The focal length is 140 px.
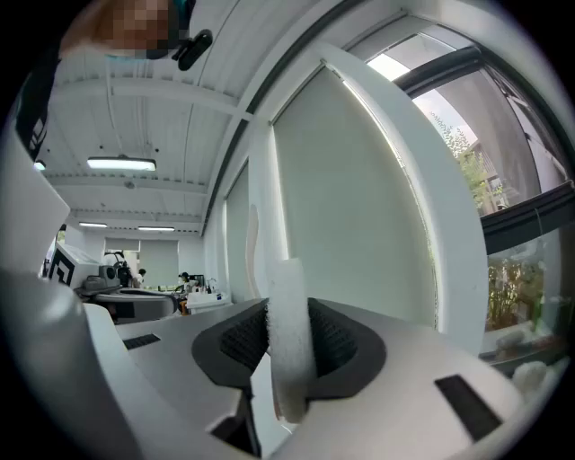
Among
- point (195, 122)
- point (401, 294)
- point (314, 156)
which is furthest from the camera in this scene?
point (195, 122)

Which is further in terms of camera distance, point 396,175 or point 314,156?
point 314,156

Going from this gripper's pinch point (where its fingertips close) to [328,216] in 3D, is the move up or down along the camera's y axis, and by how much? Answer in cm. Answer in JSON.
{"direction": "up", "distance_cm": 12.2}

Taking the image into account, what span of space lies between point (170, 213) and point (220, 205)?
8.826 feet

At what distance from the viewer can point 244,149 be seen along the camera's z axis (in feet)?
5.11

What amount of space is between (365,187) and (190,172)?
2.90 meters

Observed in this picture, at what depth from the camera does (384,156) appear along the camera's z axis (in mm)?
445

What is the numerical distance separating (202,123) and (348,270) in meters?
2.21

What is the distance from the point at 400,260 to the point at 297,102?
4.343ft

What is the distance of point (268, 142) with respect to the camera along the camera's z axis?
1.15 m

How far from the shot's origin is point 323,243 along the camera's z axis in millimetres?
700

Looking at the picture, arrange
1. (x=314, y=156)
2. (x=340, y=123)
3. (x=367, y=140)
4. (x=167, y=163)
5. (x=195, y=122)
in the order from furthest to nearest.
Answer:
1. (x=167, y=163)
2. (x=195, y=122)
3. (x=314, y=156)
4. (x=340, y=123)
5. (x=367, y=140)

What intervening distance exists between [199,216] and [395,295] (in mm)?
5323

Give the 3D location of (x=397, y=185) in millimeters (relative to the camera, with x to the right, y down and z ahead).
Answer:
(411, -165, 415)

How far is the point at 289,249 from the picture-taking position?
93.2cm

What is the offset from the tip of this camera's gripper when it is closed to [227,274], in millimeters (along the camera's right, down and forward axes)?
(-1135, 805, 2295)

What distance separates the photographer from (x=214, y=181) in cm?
230.5

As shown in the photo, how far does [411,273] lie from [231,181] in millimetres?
2397

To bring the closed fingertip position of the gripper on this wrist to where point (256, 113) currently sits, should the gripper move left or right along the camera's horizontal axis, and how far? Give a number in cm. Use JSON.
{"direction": "left", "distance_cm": 32.0}

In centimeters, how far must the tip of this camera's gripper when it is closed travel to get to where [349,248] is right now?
55.3

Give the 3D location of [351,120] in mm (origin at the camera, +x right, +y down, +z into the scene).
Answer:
(329, -559, 551)

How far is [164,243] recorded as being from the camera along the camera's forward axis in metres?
4.86

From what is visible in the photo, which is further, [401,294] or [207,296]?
[207,296]

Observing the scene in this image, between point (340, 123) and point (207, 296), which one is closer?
point (340, 123)

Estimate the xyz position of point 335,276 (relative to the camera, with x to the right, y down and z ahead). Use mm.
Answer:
(235, 231, 631)

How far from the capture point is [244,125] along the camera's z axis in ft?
4.59

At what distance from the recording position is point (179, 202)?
313.0 centimetres
